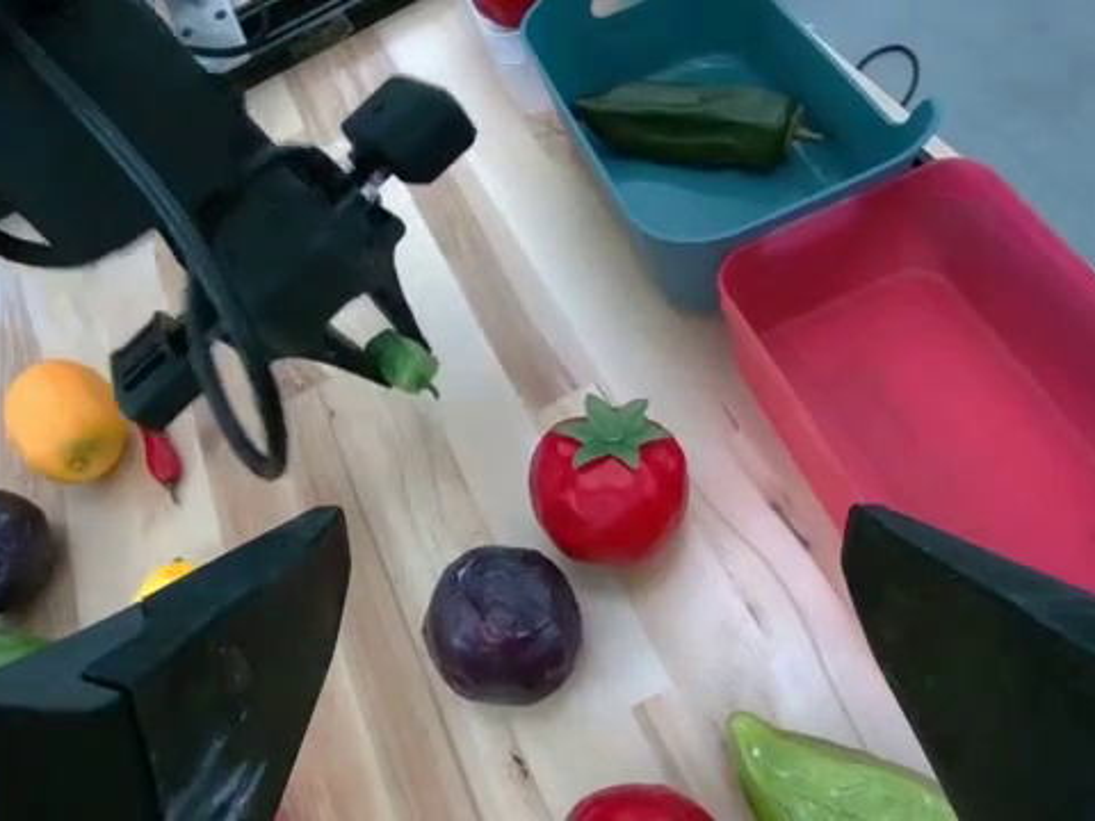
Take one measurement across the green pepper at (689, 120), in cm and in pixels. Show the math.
Actual size ≈ 4.3 cm
Edge pixels: (687, 165), (692, 85)
Size in the image = √((692 - 687)² + (165 - 85)²) = 80 px
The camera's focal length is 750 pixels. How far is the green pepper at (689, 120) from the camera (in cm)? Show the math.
Depth = focal length · actual size / size in the image = 750 · 4.3 / 80 = 40.3 cm
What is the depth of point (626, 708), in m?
0.31
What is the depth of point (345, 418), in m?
0.41
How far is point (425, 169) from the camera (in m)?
0.30
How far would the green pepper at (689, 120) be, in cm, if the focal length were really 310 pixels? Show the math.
Depth = focal length · actual size / size in the image = 310 · 4.3 / 80 = 16.7 cm
